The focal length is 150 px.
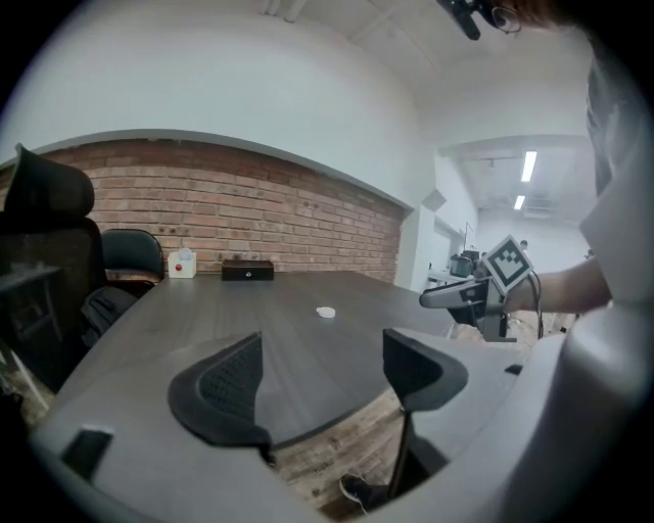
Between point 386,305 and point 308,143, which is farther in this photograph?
point 308,143

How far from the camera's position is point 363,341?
1.130ft

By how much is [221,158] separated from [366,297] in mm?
1021

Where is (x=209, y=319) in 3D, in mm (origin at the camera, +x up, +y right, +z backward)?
(-158, -303, -333)

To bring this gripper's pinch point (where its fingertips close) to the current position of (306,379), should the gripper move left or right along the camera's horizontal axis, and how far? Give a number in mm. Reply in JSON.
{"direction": "left", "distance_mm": 41}

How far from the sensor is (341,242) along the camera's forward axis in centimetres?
115.7

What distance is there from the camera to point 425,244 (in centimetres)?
154.8

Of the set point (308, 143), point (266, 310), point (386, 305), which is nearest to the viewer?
point (266, 310)

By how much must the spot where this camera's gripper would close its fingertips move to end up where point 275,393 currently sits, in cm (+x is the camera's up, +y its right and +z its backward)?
(-15.0, -8.4, -7.2)

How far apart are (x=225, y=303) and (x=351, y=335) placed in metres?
0.393

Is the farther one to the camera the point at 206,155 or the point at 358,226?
the point at 358,226

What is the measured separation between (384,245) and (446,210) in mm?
1497

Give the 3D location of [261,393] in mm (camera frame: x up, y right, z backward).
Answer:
(-202, -97, -177)

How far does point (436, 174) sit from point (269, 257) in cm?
174.4

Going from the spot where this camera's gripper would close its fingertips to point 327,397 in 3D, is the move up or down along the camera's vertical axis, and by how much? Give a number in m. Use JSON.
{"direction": "down", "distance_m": 0.158}

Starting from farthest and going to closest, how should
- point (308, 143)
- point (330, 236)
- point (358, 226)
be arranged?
point (358, 226)
point (330, 236)
point (308, 143)

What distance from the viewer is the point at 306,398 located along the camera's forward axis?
7.18 inches

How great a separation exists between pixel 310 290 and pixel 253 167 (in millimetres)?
744

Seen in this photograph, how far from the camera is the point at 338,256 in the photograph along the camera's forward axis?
1.158 metres

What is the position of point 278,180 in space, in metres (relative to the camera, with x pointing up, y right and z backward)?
(0.470, -0.281, -0.837)

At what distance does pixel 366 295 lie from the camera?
687 millimetres

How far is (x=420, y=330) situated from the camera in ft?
1.304

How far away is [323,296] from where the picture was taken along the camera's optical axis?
620mm

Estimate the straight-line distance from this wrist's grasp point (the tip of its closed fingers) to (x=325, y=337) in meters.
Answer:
0.275

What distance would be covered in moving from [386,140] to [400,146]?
217 millimetres

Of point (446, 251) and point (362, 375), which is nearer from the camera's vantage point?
point (362, 375)

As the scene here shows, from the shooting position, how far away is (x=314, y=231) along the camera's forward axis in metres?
1.018
